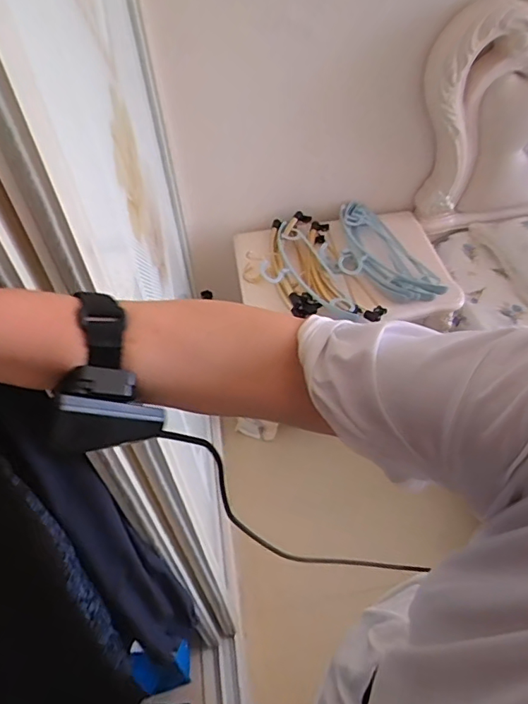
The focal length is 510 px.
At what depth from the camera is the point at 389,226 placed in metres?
1.42

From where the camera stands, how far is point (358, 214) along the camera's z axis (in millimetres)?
1441

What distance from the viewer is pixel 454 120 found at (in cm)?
122.1

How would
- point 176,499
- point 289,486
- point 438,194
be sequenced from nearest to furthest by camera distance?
1. point 176,499
2. point 289,486
3. point 438,194

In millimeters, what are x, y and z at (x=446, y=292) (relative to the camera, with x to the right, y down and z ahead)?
(447, -146, 1245)

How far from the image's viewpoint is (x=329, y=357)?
0.33m

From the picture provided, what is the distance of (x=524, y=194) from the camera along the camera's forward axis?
1.46m

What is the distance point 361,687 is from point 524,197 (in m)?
1.42

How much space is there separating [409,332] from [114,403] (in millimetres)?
196

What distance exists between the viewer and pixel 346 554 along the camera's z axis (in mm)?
1335

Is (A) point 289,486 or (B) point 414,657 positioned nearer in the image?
(B) point 414,657

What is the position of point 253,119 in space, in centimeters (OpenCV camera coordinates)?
(-3.0, -67.6, 147.7)

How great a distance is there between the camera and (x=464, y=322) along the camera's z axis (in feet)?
4.53

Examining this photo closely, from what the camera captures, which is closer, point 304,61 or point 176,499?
point 176,499

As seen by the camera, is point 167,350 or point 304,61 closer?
point 167,350

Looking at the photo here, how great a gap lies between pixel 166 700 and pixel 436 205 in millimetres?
1403

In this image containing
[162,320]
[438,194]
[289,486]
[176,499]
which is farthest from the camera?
[438,194]

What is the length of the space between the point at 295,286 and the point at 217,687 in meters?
0.95

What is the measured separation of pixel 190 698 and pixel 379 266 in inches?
43.16

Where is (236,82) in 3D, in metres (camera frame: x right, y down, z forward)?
(-0.076, -0.730, 1.378)

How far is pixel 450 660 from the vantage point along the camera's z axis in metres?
0.29

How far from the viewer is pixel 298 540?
134.4 cm

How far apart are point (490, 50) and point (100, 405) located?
51.18 inches
